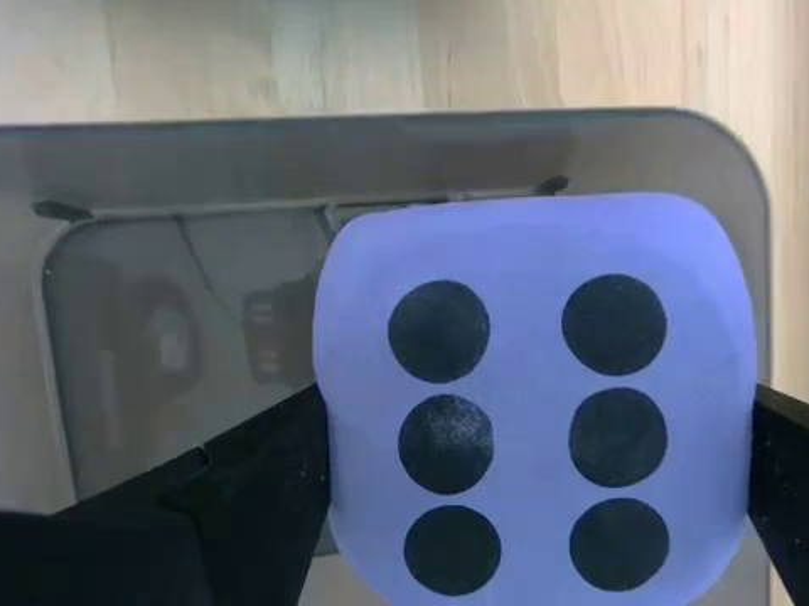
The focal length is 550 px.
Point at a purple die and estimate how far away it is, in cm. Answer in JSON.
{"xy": [535, 352], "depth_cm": 8.6}
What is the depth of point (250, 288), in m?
0.176
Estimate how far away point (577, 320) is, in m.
0.086
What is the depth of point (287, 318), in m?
0.179
